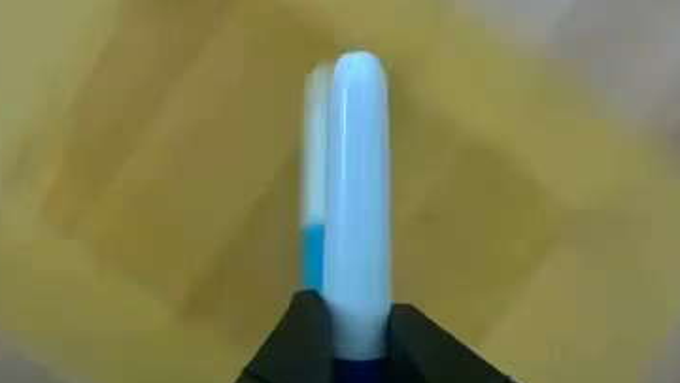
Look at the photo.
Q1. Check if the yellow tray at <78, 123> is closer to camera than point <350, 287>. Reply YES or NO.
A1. NO

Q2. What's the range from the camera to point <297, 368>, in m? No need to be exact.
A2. 0.08 m

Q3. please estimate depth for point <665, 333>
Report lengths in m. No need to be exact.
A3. 0.23 m

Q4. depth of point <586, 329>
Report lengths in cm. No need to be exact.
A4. 22 cm

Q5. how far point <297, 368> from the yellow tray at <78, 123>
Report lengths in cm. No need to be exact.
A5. 16 cm

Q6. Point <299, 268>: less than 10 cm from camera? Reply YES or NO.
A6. NO

